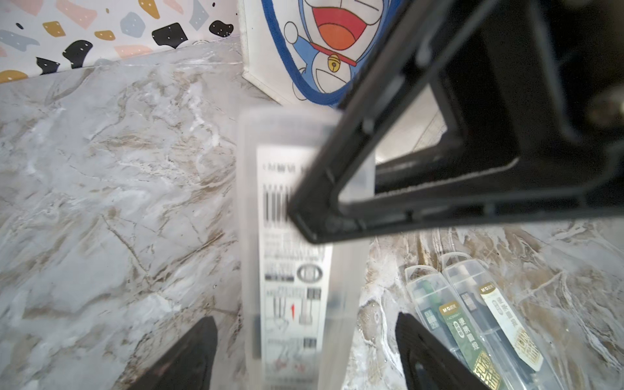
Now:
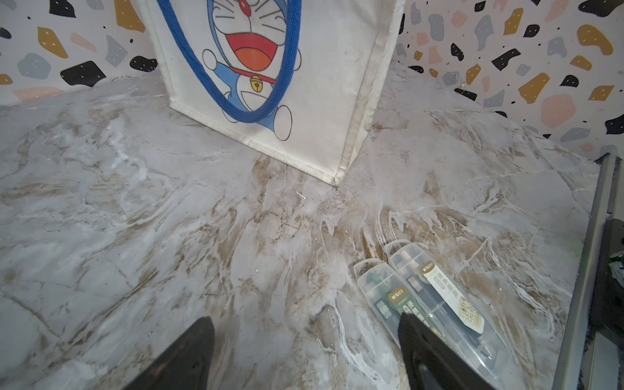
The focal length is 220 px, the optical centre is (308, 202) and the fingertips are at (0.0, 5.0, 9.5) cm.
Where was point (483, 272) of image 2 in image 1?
[549, 307]
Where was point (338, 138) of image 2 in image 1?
[412, 133]
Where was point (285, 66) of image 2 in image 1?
[372, 49]
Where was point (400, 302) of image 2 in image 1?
[451, 316]
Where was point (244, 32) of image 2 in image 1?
[333, 7]
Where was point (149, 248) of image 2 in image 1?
[217, 211]
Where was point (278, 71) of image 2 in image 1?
[361, 53]
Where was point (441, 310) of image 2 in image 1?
[494, 335]
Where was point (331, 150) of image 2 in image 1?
[401, 145]
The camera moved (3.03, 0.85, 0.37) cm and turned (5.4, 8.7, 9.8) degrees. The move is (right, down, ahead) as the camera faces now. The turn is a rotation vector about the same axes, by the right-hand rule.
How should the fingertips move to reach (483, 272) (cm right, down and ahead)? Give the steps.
In image 1: (549, 307)
Lens distortion: small
With the camera's turn undone = (549, 307) rotated by (-5.4, -8.7, -9.8) degrees = (506, 280)
Disparity in x = 506 - 483 = 23 px
Pixels from centre = 506 - 308 = 198 px
Depth = (focal length · move right - pixels from centre · move ahead) / disparity = (220 · 3.03 - 198 · 0.37) / 23 = (666.6 - 73.26) / 23 = 593.34 / 23 = 25.8 cm
Right of the camera ≈ 20.7 cm
Down from the camera ≈ 7.6 cm
From the fingertips = (right, down, depth) - fingertips = (20.7, 7.6, 25.8) - (0.0, 5.0, 9.5) = (20.7, 2.6, 16.3) cm
Between the fingers? no
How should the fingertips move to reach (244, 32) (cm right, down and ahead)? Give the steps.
In image 1: (333, 7)
Lens distortion: small, but non-square pixels can throw off triangulation
Estimated depth ≈ 23.2 cm
Right of the camera ≈ -6.8 cm
Down from the camera ≈ -16.9 cm
From the fingertips = (right, down, depth) - fingertips = (-6.8, -16.9, 23.2) - (0.0, 5.0, 9.5) = (-6.8, -21.9, 13.7) cm
Between the fingers? no
